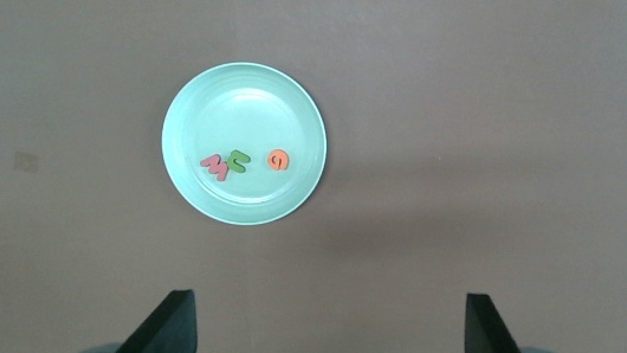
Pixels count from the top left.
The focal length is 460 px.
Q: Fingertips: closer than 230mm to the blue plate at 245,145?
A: No
